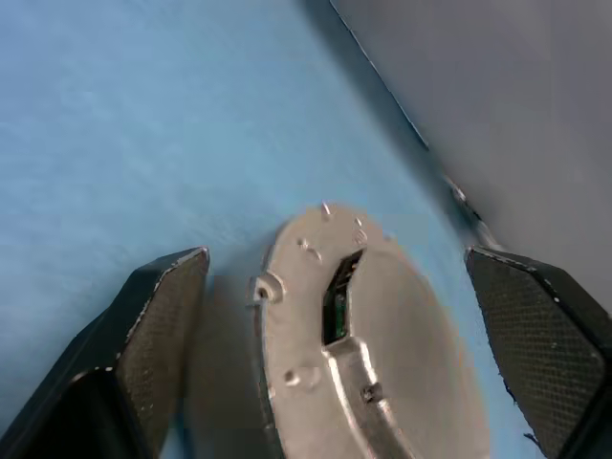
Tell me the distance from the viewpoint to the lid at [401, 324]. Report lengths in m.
0.095 m
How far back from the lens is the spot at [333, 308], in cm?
8.7 cm
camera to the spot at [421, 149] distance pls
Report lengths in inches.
15.8 in
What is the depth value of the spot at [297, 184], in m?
0.179 m
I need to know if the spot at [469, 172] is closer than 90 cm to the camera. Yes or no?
yes
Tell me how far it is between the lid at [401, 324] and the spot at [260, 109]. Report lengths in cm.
13.2 cm
